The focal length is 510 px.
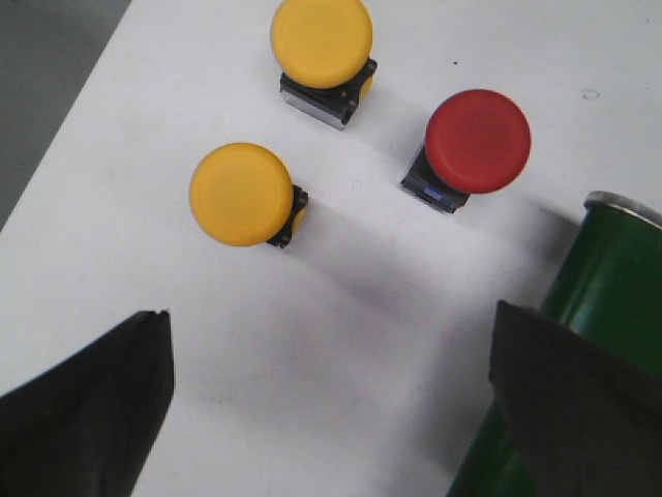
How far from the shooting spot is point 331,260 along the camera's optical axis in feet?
0.85

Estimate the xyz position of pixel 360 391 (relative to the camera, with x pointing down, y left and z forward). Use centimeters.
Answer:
(8.4, -1.4, 25.6)

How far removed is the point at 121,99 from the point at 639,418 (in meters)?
0.26

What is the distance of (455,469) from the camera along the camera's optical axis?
0.25 metres

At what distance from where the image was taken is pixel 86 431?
75 mm

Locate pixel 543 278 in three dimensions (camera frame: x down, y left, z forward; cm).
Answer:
(2.6, -10.7, 25.7)

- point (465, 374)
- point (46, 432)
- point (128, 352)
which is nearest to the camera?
point (46, 432)

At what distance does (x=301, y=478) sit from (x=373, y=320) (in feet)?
0.28

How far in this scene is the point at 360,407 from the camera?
255 mm

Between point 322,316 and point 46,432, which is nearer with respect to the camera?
point 46,432

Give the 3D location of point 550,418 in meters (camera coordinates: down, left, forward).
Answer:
(0.034, -0.039, 0.091)

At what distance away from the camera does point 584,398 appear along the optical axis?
0.266 ft

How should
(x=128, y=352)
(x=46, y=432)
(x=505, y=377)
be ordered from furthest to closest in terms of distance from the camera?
(x=505, y=377) > (x=128, y=352) > (x=46, y=432)

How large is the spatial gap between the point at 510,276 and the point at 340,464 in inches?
4.97

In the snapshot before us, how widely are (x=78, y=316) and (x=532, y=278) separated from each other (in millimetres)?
230

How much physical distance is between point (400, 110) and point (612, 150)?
0.358 feet

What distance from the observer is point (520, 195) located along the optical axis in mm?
260

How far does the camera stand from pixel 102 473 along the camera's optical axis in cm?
8.0

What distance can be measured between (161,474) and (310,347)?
0.10m

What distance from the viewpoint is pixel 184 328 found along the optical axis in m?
0.26

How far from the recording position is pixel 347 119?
0.802ft

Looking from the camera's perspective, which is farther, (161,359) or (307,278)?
(307,278)
